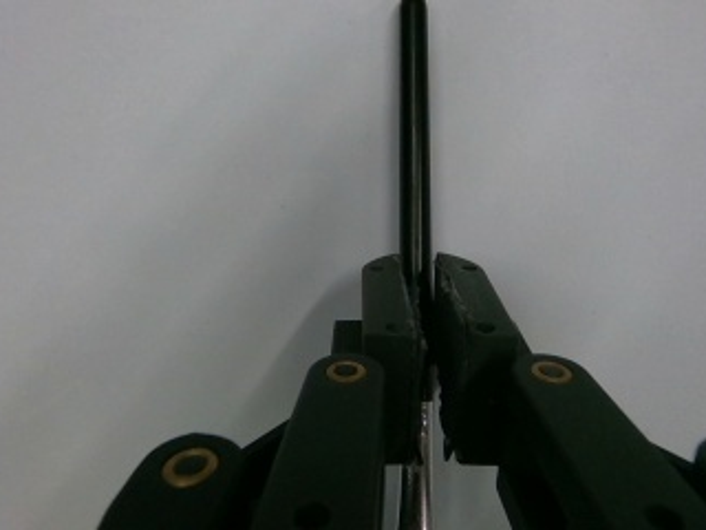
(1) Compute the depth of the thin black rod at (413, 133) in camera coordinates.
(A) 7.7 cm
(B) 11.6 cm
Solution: B
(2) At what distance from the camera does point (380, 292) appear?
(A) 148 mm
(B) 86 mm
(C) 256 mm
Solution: B
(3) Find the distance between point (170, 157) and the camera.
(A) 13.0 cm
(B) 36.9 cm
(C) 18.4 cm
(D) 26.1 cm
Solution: A
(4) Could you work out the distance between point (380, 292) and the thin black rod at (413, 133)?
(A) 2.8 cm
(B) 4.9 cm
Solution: B
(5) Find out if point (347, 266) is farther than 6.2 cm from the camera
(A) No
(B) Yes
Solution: B
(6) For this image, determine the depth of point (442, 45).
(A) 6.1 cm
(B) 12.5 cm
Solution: B
